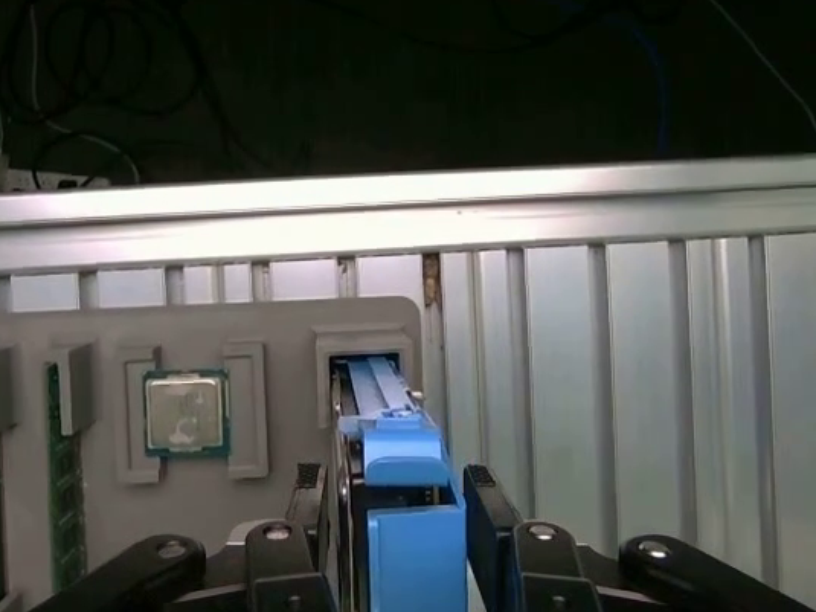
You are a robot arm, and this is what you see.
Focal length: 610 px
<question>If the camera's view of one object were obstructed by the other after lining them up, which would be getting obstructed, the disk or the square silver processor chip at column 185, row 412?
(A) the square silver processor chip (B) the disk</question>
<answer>A</answer>
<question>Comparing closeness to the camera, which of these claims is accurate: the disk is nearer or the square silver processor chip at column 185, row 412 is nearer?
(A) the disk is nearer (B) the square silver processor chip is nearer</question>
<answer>A</answer>
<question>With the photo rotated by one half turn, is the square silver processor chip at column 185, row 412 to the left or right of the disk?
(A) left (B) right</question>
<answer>B</answer>
